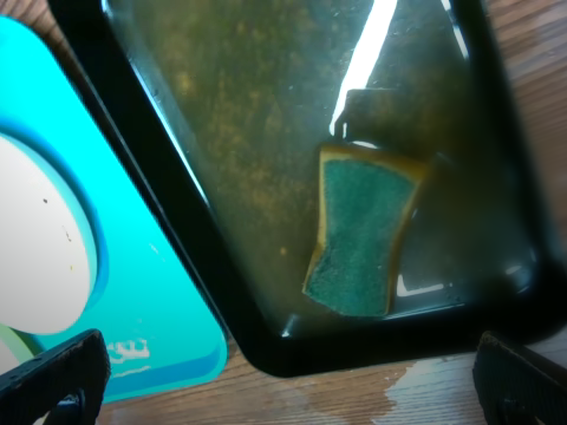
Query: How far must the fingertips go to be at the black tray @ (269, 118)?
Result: ~15.7 cm.
